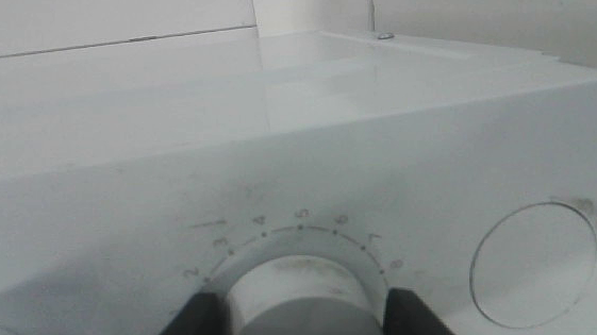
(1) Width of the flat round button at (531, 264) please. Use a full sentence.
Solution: The flat round button at (531, 264) has a width of 4 cm.
